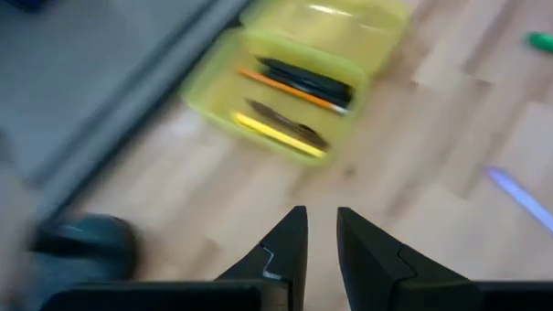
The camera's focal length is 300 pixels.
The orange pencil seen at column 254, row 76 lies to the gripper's left.
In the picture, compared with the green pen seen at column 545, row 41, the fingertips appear lower.
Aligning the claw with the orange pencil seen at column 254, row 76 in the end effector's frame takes 7.0 centimetres left and 3.3 centimetres up.
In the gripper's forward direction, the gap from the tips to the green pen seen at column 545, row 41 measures 30.7 centimetres.
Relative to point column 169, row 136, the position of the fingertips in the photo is lower.
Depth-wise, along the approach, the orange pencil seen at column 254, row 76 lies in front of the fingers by 34.7 centimetres.
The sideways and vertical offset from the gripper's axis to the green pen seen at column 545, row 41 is 30.5 centimetres right and 7.8 centimetres up.
